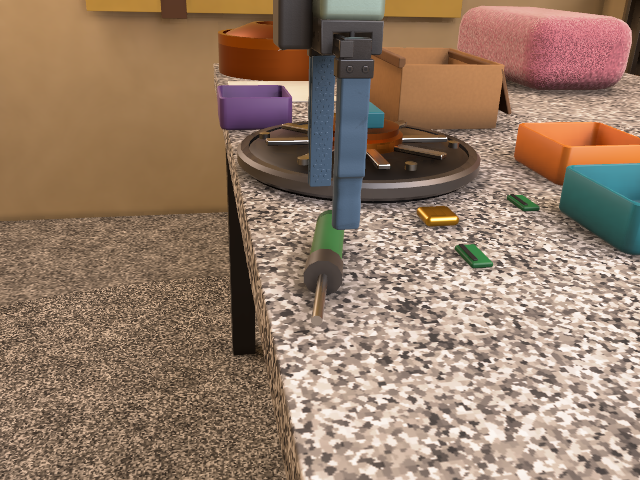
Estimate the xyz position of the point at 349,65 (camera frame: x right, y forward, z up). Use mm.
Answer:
(17, 356, 101)

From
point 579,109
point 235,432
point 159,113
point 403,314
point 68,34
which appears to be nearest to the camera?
point 403,314

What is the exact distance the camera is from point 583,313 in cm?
41.1

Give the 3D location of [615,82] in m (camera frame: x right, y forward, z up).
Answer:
(0.583, 1.209, 0.311)

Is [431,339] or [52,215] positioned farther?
[52,215]

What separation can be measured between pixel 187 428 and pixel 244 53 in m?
0.827

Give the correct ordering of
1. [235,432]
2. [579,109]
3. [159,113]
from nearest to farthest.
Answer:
[579,109] < [235,432] < [159,113]

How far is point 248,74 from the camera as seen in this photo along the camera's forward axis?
1.228m

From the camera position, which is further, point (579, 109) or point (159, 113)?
point (159, 113)

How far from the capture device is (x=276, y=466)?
128.6cm

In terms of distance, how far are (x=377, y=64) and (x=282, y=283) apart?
598 mm

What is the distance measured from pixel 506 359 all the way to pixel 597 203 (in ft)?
0.769

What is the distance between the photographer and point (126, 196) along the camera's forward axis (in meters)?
2.506

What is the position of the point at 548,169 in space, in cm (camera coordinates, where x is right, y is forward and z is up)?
(25.0, 67.1, 7.7)

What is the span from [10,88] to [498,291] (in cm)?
230.2

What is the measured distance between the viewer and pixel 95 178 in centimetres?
245.3

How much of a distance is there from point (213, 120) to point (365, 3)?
7.101 feet

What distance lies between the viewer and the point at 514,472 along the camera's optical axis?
0.277 metres

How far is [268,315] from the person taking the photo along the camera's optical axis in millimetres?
398

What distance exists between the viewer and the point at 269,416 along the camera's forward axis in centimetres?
142.9

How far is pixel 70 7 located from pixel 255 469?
176.9 centimetres

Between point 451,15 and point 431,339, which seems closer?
point 431,339

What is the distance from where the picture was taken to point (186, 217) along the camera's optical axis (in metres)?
2.545
